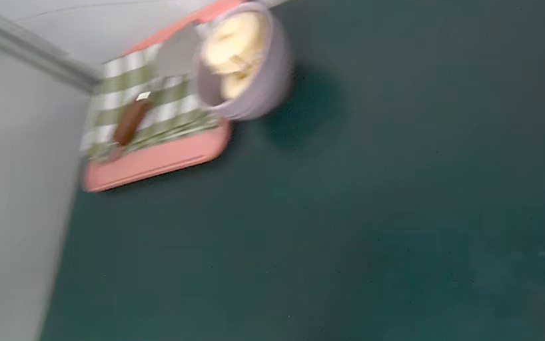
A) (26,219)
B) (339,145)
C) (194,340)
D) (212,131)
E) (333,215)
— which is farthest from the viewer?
(26,219)

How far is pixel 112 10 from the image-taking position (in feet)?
2.44

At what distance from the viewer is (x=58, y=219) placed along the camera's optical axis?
0.81m

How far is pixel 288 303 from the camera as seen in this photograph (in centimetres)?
42.4

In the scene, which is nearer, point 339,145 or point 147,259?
point 339,145

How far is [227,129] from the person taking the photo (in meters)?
0.58

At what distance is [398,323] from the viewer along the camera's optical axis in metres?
0.34

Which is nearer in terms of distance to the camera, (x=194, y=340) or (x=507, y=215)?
(x=507, y=215)

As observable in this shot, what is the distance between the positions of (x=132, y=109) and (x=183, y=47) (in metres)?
0.11

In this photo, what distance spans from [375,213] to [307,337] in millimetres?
121

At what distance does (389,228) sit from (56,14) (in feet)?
2.04

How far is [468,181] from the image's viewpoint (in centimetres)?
34.0

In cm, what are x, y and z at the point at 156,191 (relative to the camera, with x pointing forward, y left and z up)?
(65.5, 14.7, -3.0)

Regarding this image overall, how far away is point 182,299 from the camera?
535 millimetres

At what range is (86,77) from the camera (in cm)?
88.7

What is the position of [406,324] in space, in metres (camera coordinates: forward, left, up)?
(0.330, -0.105, -0.113)

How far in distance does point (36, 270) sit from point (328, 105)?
1.789 feet

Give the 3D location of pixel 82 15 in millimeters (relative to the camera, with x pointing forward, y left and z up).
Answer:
(772, 261, 202)

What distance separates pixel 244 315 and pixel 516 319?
10.65 inches

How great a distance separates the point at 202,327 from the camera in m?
0.49

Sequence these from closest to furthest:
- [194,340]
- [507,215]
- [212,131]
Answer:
[507,215], [194,340], [212,131]

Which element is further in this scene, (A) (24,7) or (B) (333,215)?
(A) (24,7)

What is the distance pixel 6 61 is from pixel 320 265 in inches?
24.75
